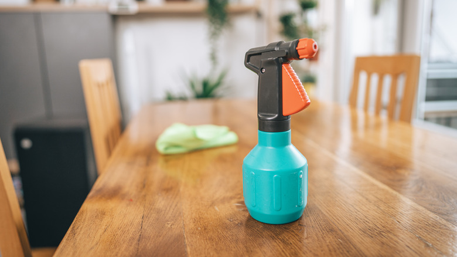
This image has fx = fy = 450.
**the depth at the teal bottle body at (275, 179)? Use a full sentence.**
The teal bottle body at (275, 179) lies at roughly 0.620 meters from the camera.

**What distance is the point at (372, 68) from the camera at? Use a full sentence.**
Judging by eye, the point at (372, 68) is 1.455 meters from the camera.

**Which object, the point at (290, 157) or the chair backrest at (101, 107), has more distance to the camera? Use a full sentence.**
Between the point at (290, 157) and the chair backrest at (101, 107), the greater distance from the camera belongs to the chair backrest at (101, 107).

